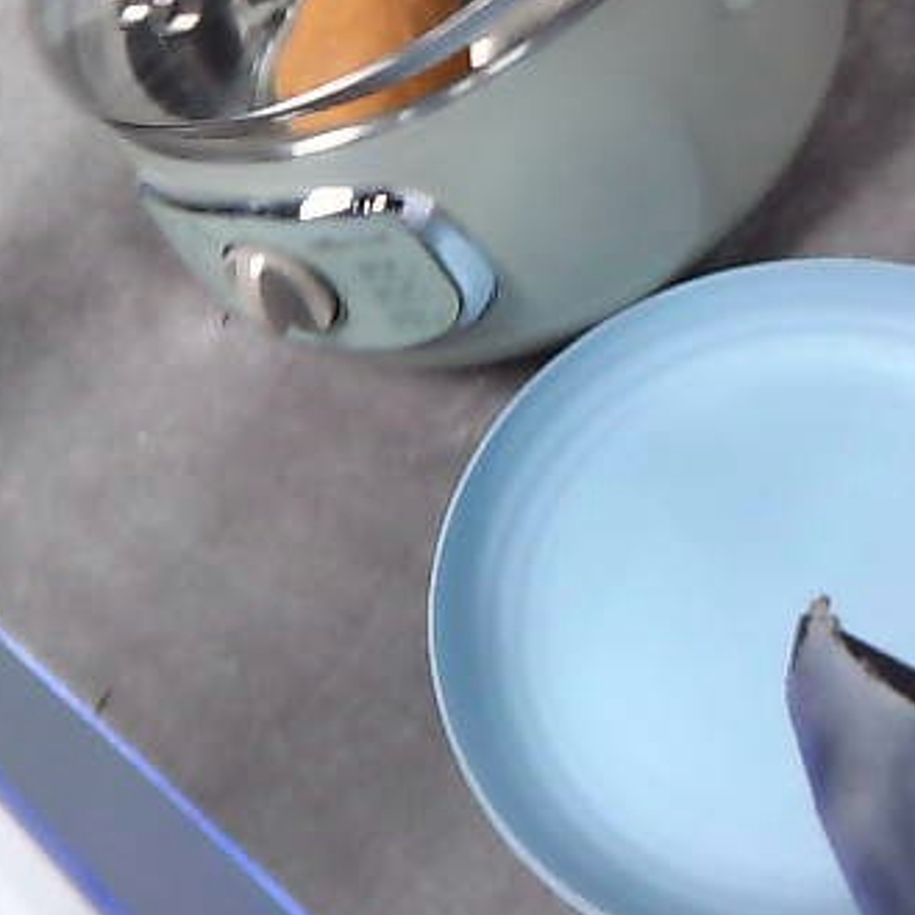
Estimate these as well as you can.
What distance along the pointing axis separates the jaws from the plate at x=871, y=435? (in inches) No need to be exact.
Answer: Looking down the gripper's axis, the fingertips are behind the plate at x=871, y=435 by 9 in.
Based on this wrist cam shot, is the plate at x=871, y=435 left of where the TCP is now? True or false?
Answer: False
